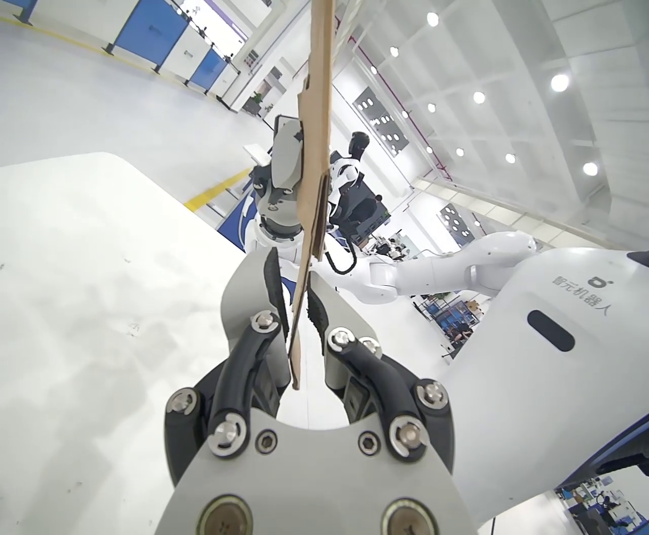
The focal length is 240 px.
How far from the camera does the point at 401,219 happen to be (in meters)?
6.98

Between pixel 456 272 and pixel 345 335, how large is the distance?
510 millimetres

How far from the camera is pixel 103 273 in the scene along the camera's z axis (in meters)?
0.36

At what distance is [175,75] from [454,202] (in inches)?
282.45

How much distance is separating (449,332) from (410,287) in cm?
660.2

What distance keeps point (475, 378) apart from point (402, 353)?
392.4cm

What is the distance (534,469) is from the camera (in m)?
0.27

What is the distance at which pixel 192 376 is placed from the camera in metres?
0.36

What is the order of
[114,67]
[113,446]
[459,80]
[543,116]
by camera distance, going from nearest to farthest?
[113,446], [114,67], [543,116], [459,80]

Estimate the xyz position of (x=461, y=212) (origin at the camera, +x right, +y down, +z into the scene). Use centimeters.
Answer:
(408.1, -172.1, 670.2)

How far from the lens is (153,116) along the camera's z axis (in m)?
2.63

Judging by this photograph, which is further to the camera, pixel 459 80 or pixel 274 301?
pixel 459 80

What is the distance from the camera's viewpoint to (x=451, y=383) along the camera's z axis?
1.316ft

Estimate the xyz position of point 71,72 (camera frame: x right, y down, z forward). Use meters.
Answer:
(-2.209, -1.820, 1.914)

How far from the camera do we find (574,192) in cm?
414.7

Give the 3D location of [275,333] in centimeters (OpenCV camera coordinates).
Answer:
(-1.4, 2.1, 8.6)

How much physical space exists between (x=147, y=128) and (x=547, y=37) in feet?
16.70

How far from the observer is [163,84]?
3.65m

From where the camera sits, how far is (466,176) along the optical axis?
6.48 metres

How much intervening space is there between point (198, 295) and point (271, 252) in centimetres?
41.4

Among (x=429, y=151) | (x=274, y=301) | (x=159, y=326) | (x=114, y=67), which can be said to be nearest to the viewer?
(x=274, y=301)

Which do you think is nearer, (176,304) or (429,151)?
(176,304)

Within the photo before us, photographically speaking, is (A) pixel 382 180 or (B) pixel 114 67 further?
(A) pixel 382 180
